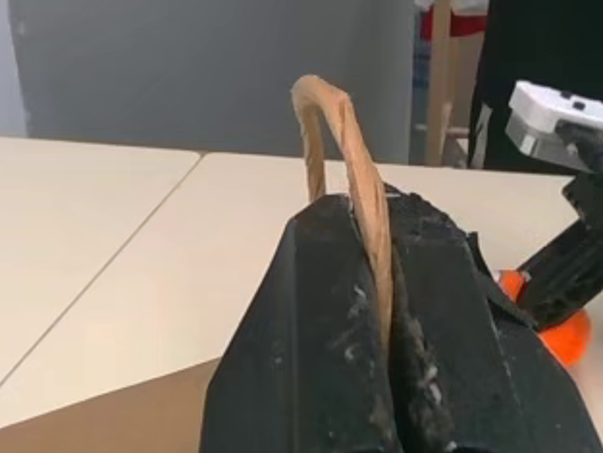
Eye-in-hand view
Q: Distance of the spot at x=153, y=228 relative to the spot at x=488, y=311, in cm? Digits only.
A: 48.6
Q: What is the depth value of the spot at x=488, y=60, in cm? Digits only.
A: 79.8
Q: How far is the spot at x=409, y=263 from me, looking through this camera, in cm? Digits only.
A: 7.2
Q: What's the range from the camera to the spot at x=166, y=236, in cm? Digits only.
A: 52.8
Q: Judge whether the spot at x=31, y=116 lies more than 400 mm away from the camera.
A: Yep
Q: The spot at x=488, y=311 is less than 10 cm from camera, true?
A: Yep
